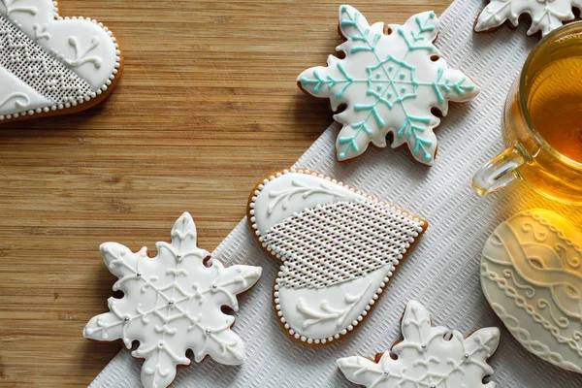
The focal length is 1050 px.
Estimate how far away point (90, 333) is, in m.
0.459
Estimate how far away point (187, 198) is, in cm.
47.6
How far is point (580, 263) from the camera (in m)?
0.460
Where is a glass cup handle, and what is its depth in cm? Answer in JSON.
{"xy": [498, 172], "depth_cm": 42.6}
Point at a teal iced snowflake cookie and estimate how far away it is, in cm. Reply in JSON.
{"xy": [388, 85], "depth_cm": 46.9}
